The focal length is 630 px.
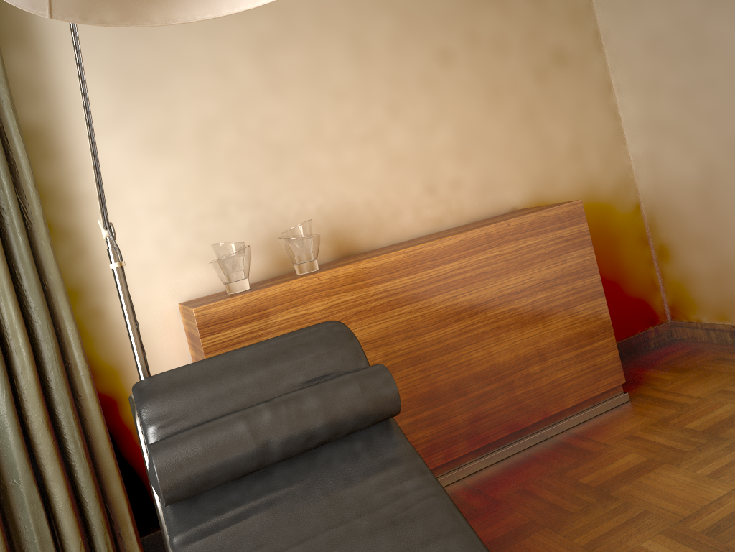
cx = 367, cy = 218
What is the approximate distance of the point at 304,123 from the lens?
2.73m

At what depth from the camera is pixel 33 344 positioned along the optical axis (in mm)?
2002

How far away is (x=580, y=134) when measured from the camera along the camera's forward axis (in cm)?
332

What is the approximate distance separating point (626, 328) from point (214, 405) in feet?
8.28

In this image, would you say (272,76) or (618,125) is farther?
(618,125)

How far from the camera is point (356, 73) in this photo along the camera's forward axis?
285 centimetres

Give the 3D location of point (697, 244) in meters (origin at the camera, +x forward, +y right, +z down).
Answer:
(3.19, 1.66, 0.13)

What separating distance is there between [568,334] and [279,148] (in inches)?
56.6

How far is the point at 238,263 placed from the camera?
2.23 m

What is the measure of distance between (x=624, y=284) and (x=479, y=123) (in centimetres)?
118

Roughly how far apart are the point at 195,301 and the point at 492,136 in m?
1.63

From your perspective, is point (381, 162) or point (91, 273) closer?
point (91, 273)

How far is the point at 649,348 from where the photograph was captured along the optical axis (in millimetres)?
3371

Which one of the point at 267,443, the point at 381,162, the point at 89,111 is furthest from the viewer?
the point at 381,162

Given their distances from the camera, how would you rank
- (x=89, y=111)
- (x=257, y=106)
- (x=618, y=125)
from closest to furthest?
(x=89, y=111) < (x=257, y=106) < (x=618, y=125)

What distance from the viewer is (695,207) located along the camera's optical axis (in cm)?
315

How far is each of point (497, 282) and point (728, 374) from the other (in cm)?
117

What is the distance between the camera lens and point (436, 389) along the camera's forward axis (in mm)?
2379

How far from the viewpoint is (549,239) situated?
104 inches

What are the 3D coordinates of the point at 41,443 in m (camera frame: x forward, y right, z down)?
(1.91, -0.98, 0.68)

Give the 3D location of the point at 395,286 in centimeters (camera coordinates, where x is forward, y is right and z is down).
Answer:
(235, 11, 25)

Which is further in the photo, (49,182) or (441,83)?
(441,83)

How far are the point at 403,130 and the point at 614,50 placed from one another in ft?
4.36
